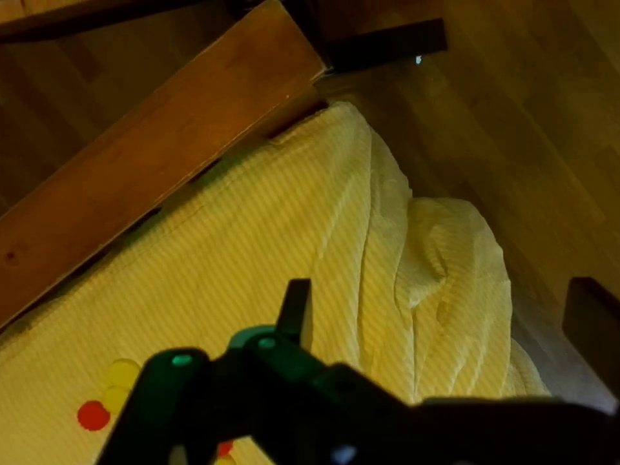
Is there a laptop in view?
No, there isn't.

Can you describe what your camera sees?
I see a ribbed yellow cloth bunched up beside a wooden beam, with a few red and yellow discs on it, a wooden floor around it and a dark gripper in front.

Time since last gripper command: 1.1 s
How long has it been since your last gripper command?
It has been 1.1 s since my last gripper command.

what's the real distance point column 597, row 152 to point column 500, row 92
30.1 cm

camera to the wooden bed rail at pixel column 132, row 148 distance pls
37.4 cm

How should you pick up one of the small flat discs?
Pinch it gently by its edges, without snagging the fabric.

